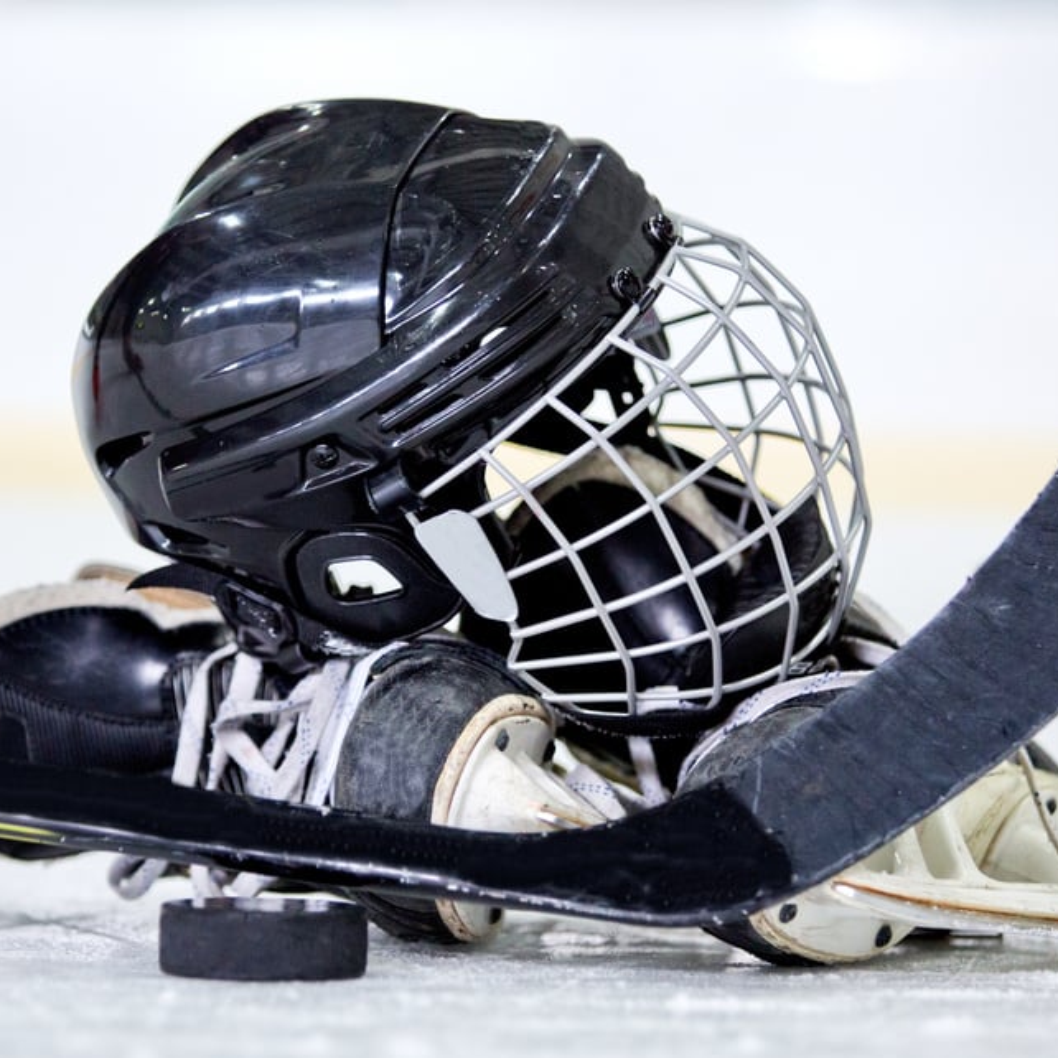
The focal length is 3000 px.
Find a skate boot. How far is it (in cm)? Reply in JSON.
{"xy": [254, 725], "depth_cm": 122.4}
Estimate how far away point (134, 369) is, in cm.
117.1
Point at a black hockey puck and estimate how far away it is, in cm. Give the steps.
Pixel: (262, 938)
Opposite edges: (159, 936), (366, 940)
Size in the image = √((366 − 159)² + (940 − 936)²) = 207 px
Physical size ≈ 7.5 cm
Depth = focal length × physical size ÷ size in the image = 3000 × 7.5 ÷ 207 = 108.7 cm
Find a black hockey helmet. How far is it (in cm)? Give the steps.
Pixel: (435, 391)
Opposite edges: (111, 284), (857, 546)
Size in the image = √((857 − 111)² + (546 − 284)²) = 791 px
Physical size ≈ 30.9 cm
Depth = focal length × physical size ÷ size in the image = 3000 × 30.9 ÷ 791 = 117.2 cm
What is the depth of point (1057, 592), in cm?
113.0
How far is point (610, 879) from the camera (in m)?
1.075
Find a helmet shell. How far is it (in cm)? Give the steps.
Pixel: (348, 346)
Opposite edges: (142, 539), (564, 135)
Size in the image = √((564 − 142)² + (539 − 135)²) = 584 px
Physical size ≈ 22.6 cm
Depth = focal length × physical size ÷ size in the image = 3000 × 22.6 ÷ 584 = 116.1 cm
